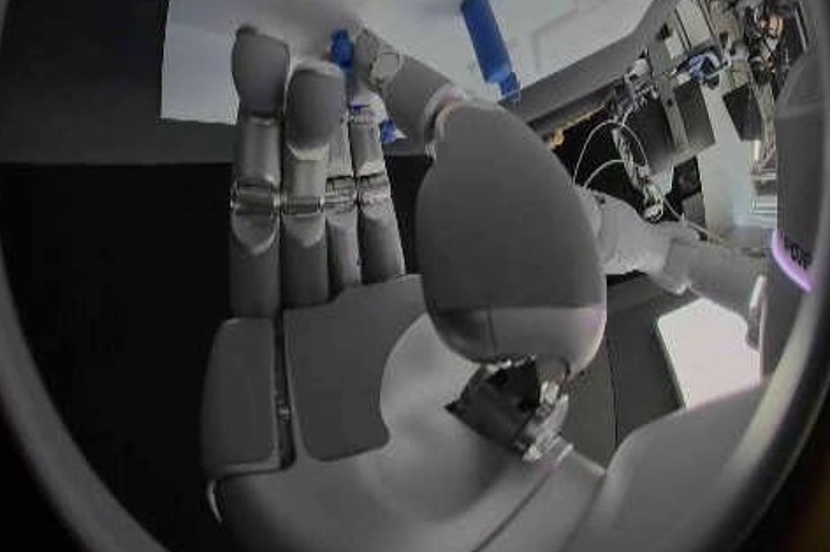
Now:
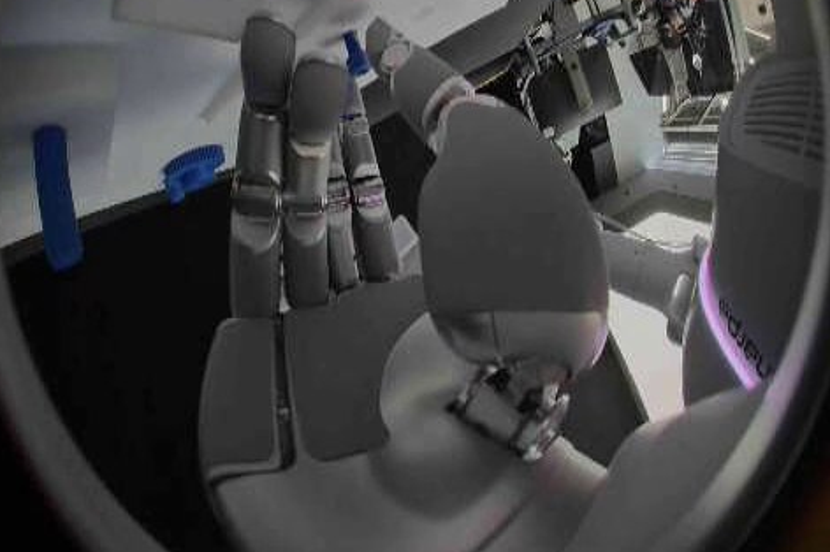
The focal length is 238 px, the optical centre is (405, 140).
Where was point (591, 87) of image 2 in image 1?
[686, 124]
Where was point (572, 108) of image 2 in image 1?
[668, 146]
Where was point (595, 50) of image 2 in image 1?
[688, 86]
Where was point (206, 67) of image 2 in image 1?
[521, 26]
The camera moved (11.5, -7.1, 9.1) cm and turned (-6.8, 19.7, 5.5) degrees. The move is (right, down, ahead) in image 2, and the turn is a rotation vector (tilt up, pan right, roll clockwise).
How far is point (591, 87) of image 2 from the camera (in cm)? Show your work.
Same point in image 1: (686, 124)
Lens distortion: too large to triangulate
Depth by eye ≈ 106.5 cm
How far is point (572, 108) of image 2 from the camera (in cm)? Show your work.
Same point in image 1: (668, 146)
Lens distortion: too large to triangulate
Depth by eye ≈ 108.3 cm
